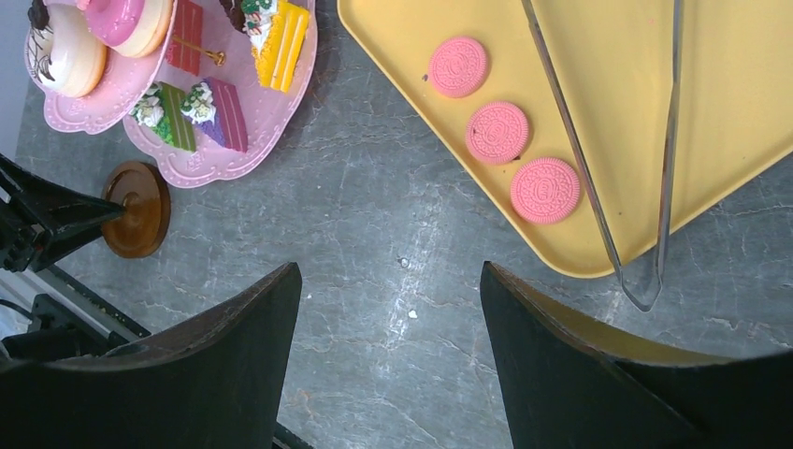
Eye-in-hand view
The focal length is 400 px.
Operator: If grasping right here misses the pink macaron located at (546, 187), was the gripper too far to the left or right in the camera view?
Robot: Left.
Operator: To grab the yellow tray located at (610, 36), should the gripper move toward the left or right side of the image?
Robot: Right.
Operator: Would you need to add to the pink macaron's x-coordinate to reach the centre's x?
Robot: No.
